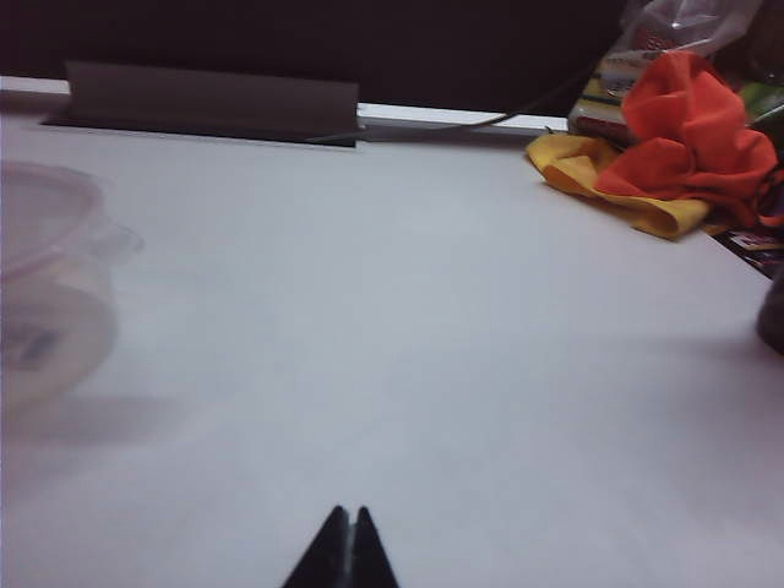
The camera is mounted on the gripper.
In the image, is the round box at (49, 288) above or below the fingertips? The round box at (49, 288) appears above the fingertips in the image.
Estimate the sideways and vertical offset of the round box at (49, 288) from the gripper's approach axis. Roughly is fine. It's 24 cm left and 12 cm down.
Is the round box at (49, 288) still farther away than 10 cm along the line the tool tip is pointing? Yes.
